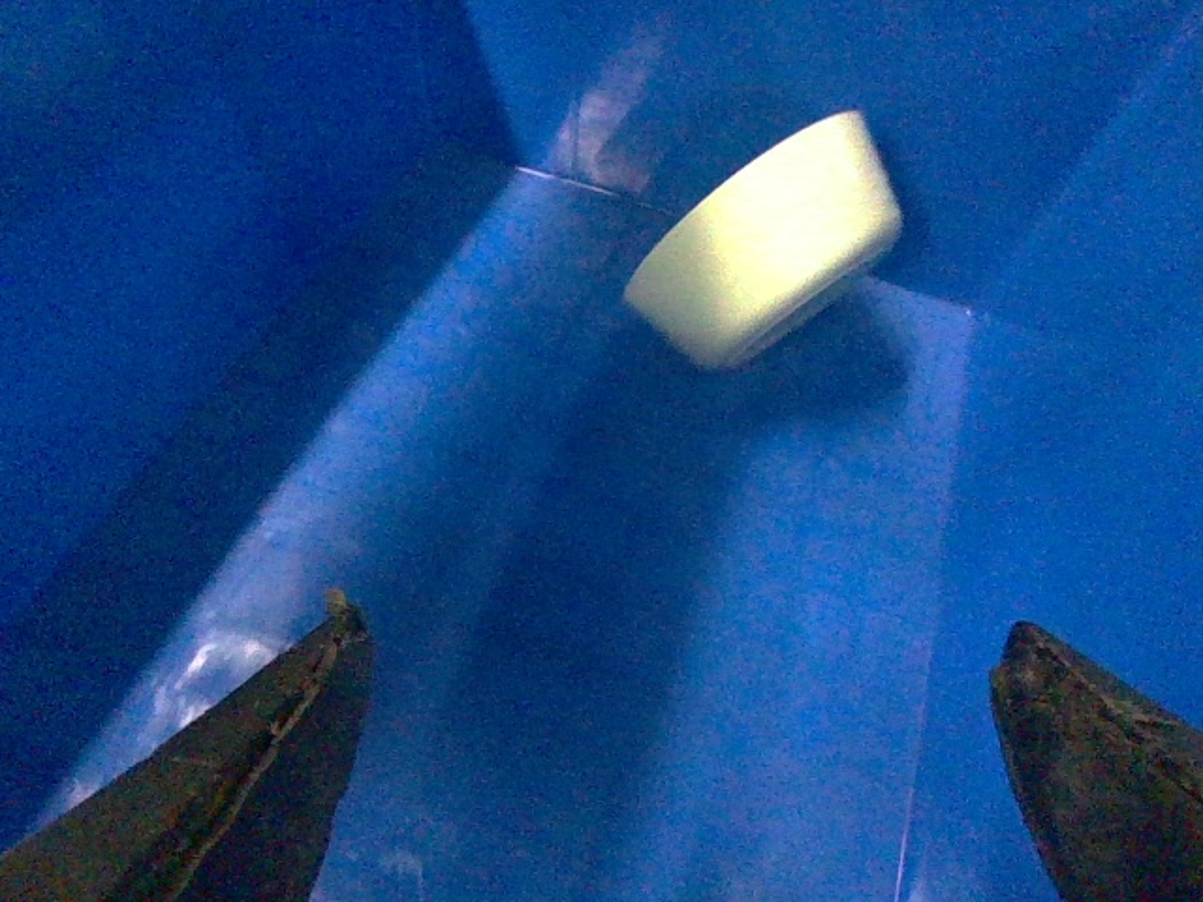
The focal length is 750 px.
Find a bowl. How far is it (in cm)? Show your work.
Position in the image: (769, 237)
Edges: (660, 333), (880, 162)
Size in pixels = √((880 - 660)² + (333 - 162)²) = 279 px
Actual size ≈ 10.6 cm
Depth = focal length · actual size / size in pixels = 750 · 10.6 / 279 = 28.5 cm
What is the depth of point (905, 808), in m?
0.24
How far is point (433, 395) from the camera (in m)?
0.32
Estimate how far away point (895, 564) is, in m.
0.29
